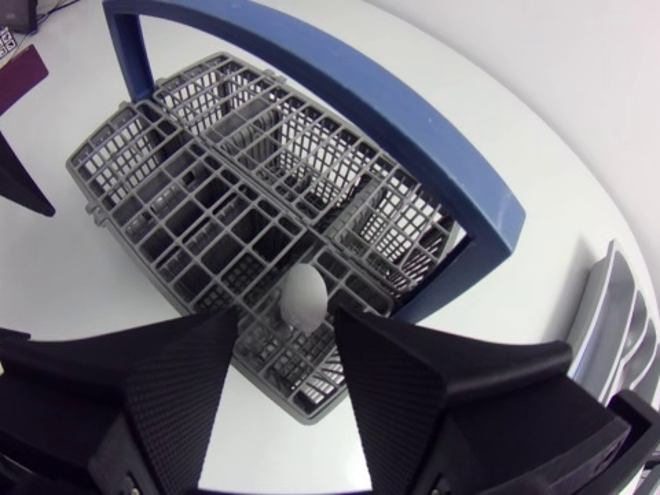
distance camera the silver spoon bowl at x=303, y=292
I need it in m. Roughly 0.137 m
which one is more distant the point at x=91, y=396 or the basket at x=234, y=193 The basket at x=234, y=193
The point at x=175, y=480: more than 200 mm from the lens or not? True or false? False
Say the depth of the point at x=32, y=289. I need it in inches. Roughly 8.3 in
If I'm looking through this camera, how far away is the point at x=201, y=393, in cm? Roughly 9.0 cm
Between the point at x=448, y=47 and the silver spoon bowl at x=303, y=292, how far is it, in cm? Roughly 57.7 cm
